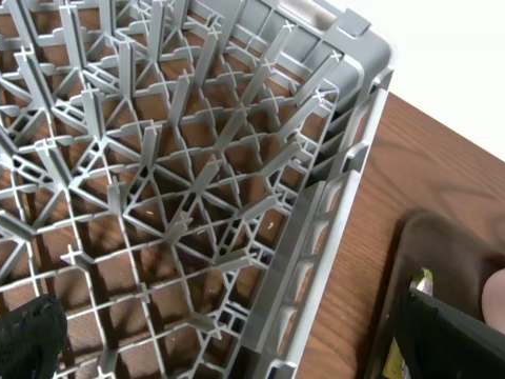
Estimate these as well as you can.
the dark brown serving tray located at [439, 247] along-axis distance ahead of gripper - 25.9 cm
the grey plastic lattice dish rack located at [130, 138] fingertip range - 26.7 cm
